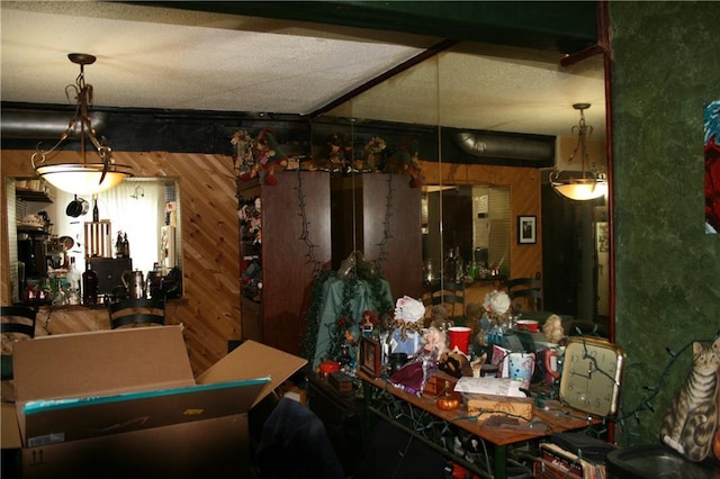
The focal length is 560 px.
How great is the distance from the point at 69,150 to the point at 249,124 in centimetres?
166

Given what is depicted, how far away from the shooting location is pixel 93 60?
371 cm

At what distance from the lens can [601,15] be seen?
7.65ft

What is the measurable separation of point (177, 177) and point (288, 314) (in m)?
1.82

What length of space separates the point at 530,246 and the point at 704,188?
3.37 feet

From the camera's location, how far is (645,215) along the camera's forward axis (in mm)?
2225

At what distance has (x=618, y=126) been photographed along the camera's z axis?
2.33 metres

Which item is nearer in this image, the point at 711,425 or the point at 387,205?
the point at 711,425

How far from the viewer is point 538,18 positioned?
7.10 ft

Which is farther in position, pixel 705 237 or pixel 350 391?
pixel 350 391

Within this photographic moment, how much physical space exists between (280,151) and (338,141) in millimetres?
546

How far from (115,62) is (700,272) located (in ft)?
11.9

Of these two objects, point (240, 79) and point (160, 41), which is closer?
point (160, 41)

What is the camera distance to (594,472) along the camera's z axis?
75.8 inches

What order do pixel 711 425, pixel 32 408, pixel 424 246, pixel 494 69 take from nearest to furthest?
pixel 32 408
pixel 711 425
pixel 494 69
pixel 424 246

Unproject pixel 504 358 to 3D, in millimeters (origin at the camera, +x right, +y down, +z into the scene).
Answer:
(679, 558, 2627)

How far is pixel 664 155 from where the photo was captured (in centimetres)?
213

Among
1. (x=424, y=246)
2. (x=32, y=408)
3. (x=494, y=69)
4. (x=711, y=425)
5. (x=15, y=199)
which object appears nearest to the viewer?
(x=32, y=408)

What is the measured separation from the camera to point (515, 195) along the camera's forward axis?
3.02 meters

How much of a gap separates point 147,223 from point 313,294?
4.41 meters

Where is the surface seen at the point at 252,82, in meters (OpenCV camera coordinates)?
(-0.84, -1.23, 4.36)

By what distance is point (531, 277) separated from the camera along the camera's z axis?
9.56 ft

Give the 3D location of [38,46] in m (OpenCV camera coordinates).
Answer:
(-1.97, -1.18, 3.42)
